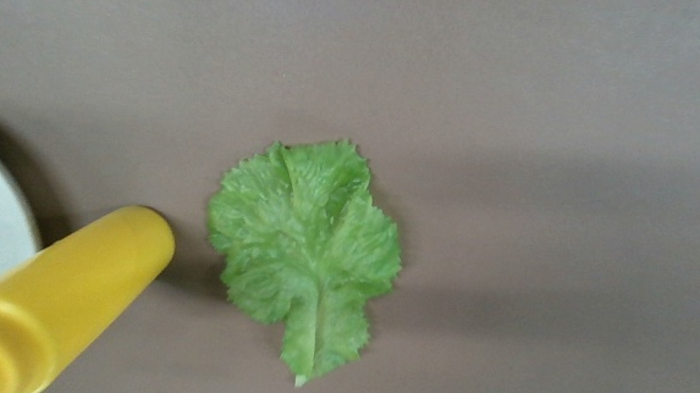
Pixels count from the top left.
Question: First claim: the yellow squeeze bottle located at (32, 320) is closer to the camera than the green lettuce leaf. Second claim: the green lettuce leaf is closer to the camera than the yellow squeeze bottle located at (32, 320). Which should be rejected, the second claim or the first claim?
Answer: the second claim

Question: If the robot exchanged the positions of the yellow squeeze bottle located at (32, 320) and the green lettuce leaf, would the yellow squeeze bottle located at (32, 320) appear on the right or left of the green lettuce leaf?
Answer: right

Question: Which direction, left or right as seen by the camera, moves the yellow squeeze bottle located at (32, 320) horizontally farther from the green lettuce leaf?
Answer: left

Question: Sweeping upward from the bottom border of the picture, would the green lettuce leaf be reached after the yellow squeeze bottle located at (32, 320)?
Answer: yes

